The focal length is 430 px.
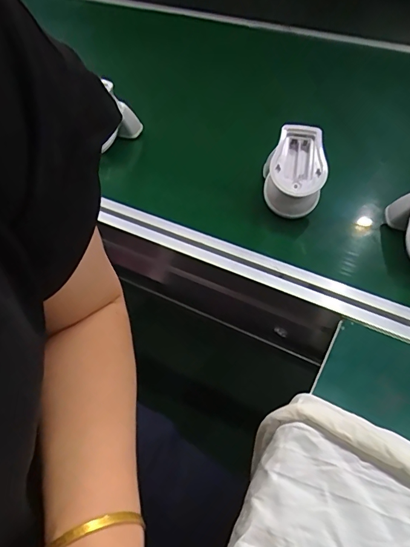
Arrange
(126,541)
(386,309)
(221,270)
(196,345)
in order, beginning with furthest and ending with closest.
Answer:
(196,345) > (221,270) > (386,309) > (126,541)

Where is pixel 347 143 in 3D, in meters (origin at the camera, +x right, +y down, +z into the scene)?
(0.244, -0.222, 0.733)

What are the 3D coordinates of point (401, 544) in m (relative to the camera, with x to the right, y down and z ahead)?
(0.121, 0.167, 0.263)

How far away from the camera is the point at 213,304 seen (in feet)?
1.549

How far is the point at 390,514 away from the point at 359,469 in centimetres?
3.0

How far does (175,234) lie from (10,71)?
0.274 metres

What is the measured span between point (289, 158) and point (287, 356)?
0.217 metres

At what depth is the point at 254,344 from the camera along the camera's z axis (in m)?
0.449

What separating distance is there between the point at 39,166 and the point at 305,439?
24.9 centimetres

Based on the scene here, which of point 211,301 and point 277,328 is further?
point 211,301

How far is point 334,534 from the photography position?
0.869 feet

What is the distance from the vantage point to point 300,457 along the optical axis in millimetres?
298

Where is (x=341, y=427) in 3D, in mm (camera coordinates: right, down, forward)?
(97, 109, 305)

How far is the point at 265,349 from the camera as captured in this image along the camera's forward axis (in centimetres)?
44.0

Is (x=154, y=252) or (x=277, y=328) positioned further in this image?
(x=154, y=252)

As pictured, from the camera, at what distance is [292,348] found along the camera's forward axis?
1.376ft

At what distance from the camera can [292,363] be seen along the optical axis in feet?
1.376

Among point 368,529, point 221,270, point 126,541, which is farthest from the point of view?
point 221,270

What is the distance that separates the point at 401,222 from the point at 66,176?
37.3cm

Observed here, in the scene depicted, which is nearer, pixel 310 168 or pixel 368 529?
pixel 368 529

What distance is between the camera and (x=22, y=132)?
20.9 centimetres

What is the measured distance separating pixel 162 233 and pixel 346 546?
32.2 cm

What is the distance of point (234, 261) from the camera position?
1.435 ft
